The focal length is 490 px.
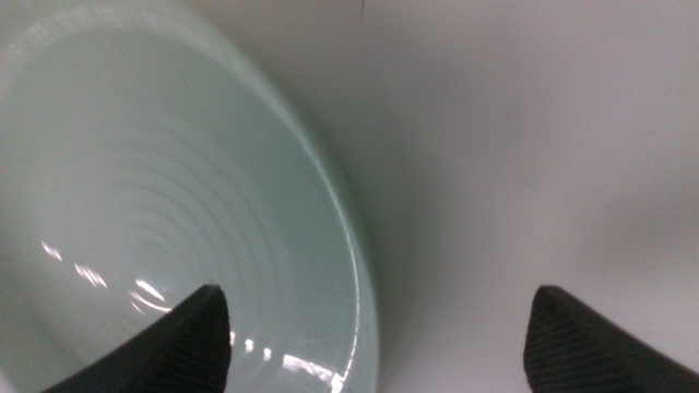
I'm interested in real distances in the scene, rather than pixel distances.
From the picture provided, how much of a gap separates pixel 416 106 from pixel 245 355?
0.121 m

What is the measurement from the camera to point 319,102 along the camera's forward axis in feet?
0.542

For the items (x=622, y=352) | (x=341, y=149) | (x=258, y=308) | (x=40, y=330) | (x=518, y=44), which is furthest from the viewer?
(x=40, y=330)

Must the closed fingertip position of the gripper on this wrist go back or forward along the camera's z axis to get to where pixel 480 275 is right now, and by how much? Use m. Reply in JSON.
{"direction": "forward", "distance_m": 0.048}

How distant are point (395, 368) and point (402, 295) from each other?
3.1cm

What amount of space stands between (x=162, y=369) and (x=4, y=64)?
170 mm

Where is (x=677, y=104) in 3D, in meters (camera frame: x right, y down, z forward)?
(0.087, -0.024, 0.131)

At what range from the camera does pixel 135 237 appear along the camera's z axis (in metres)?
0.201

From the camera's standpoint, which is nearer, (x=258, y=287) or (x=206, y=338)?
(x=206, y=338)

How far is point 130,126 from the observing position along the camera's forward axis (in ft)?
0.617

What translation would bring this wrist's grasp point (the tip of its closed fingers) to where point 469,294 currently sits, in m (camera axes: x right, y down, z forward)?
(0.034, 0.002, 0.051)

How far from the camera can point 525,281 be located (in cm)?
16.1

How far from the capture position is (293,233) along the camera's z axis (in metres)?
0.179

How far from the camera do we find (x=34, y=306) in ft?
0.747

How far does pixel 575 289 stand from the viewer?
0.155 m

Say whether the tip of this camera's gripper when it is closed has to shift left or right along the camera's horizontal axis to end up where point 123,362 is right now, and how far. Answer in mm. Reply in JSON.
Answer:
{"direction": "left", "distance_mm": 44}

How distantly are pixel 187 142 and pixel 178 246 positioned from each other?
0.042 metres

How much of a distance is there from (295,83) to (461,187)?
0.216ft

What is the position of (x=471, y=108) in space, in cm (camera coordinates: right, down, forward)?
(3.7, -2.7, 15.2)

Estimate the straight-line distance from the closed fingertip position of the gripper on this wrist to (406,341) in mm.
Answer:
71

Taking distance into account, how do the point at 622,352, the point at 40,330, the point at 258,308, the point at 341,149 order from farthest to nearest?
1. the point at 40,330
2. the point at 258,308
3. the point at 341,149
4. the point at 622,352

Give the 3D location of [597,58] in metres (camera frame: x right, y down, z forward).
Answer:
(0.068, -0.037, 0.135)

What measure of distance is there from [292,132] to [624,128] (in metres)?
0.101

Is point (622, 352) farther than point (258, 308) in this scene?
No

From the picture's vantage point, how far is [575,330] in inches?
3.77

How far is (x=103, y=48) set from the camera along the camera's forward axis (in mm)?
185

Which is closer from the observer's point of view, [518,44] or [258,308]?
[518,44]
